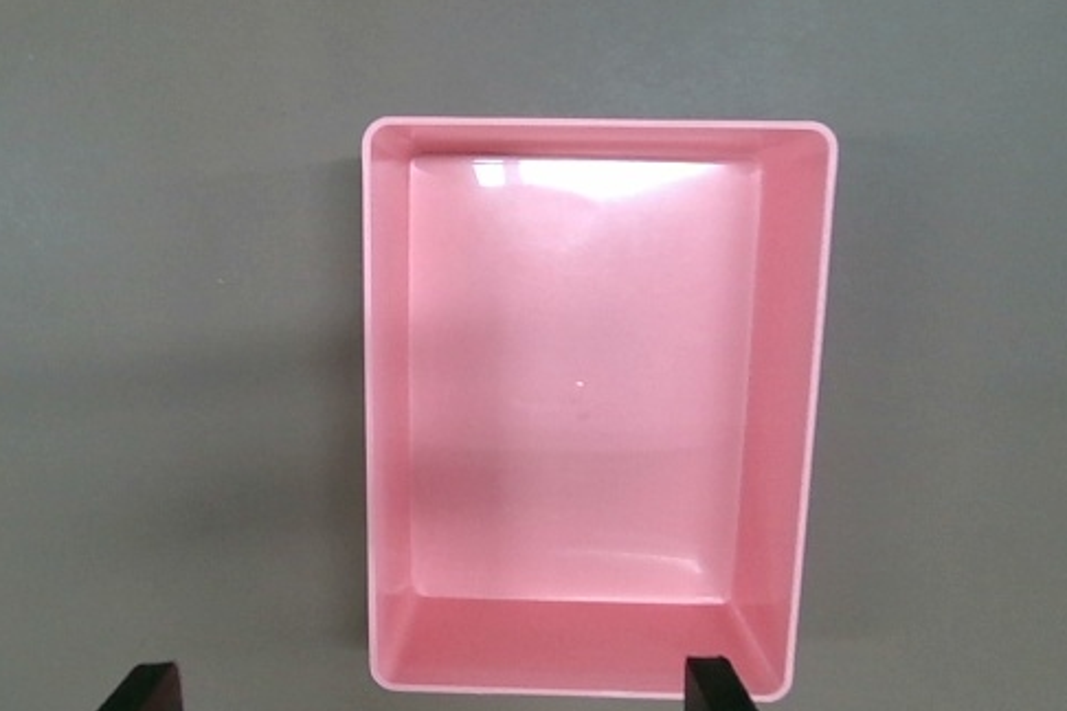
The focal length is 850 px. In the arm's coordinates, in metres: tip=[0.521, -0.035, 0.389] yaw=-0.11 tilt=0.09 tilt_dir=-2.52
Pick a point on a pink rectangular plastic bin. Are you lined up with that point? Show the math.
Pink rectangular plastic bin: pixel (596, 295)
Spot straight below the gripper: (506, 350)
Offset right in the image ≈ 0.057 m
Offset up in the image ≈ 0.036 m
Image right, in the arm's axes = (cos(yaw), sin(yaw)) = (cos(-0.11), sin(-0.11)) = (0.994, -0.110)
Image up, in the arm's axes = (-sin(yaw), cos(yaw)) = (0.110, 0.994)
Move = offset right × image right + offset up × image up = 0.057 × (0.994, -0.110) + 0.036 × (0.110, 0.994) = (0.061, 0.030) m
New position = tip + move = (0.521, -0.035) + (0.061, 0.030) = (0.582, -0.005) m
Distance to move = √(0.061² + 0.030²) = 0.068 m
Lined up (within 0.02 m)? 0.068 ≥ 0.02, so no
